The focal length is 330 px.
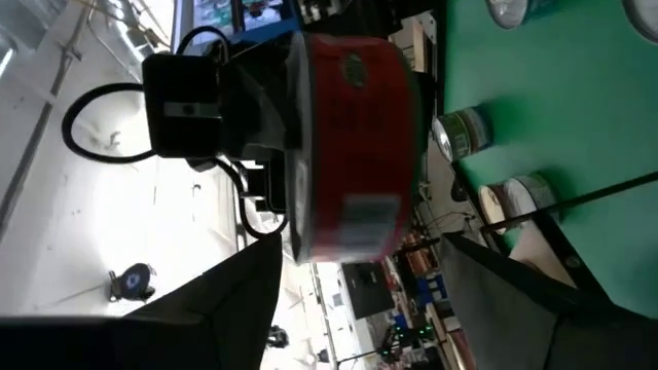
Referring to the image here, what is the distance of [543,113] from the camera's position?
0.404m

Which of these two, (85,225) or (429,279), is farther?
(429,279)

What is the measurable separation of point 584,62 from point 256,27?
0.916 metres

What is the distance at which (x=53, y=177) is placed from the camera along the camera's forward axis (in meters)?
2.411

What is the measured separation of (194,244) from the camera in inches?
139.48

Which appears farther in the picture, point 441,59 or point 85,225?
point 85,225

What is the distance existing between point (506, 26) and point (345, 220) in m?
0.379

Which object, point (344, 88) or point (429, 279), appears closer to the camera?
point (344, 88)

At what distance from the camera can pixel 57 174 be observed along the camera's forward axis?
244.2cm

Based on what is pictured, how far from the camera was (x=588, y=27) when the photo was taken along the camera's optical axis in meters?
0.296

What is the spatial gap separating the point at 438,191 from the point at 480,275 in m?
4.669

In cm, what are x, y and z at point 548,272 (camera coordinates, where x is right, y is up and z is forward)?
(13.5, -5.3, 20.5)

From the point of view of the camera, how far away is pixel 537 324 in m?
0.063

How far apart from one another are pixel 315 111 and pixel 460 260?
5.7 centimetres

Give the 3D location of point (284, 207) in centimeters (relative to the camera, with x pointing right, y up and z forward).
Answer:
(-3.6, -1.4, 25.3)

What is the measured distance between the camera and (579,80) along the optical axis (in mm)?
329

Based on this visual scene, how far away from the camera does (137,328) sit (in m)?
0.039

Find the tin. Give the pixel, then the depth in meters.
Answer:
[350,144], 0.091 meters
